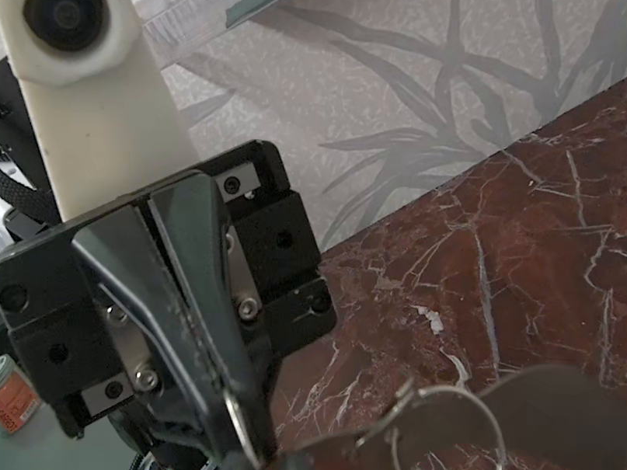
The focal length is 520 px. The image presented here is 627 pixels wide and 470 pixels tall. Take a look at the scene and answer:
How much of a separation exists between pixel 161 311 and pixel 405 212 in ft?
2.122

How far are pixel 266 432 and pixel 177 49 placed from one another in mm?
570

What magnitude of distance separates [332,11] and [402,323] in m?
0.399

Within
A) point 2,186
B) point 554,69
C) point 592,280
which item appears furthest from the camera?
point 554,69

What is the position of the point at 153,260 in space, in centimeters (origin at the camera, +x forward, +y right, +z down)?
(13.5, -4.2, 0.6)

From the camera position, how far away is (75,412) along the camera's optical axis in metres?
0.176

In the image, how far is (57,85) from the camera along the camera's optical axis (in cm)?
14.1

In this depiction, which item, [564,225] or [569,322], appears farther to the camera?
[564,225]

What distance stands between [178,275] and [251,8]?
520 mm

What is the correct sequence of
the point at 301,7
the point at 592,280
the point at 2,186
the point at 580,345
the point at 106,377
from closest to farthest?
the point at 106,377
the point at 2,186
the point at 580,345
the point at 592,280
the point at 301,7

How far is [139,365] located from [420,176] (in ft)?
2.360

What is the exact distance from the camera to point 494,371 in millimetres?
494

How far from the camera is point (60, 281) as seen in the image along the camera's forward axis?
0.154m

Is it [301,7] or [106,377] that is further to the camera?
[301,7]

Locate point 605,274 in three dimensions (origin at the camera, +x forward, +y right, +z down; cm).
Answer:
(51.4, 26.0, 3.0)

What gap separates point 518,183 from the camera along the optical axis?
0.671 meters

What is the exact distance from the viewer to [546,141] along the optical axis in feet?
2.327

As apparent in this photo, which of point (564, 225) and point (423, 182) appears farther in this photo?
point (423, 182)

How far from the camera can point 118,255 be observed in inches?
5.40

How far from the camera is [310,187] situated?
0.816 metres

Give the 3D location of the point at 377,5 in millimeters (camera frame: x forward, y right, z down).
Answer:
(711, 86, -298)

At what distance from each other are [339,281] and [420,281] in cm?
11.6

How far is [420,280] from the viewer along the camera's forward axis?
630 mm
